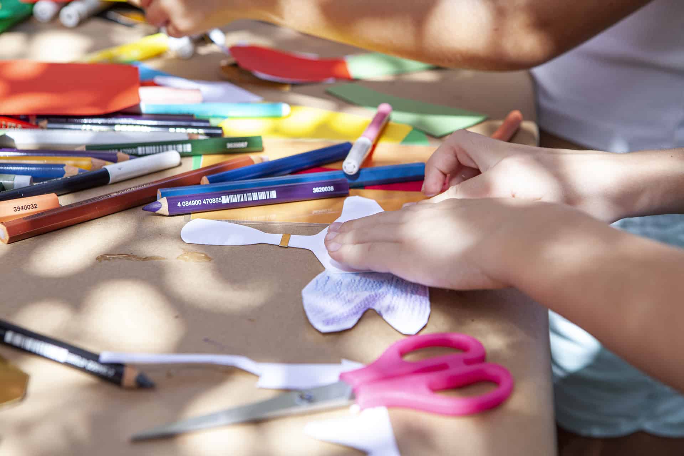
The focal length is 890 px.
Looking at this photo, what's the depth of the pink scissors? The photo places the pink scissors at a depth of 38.5 cm.
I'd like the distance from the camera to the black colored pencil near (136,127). The range from the camera to the black colored pencil near (136,127) is 57.5 cm.
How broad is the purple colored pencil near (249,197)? Side to side, the width of the purple colored pencil near (249,197) is about 0.9 cm.
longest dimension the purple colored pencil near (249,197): The physical length of the purple colored pencil near (249,197) comes to roughly 11.7 cm.
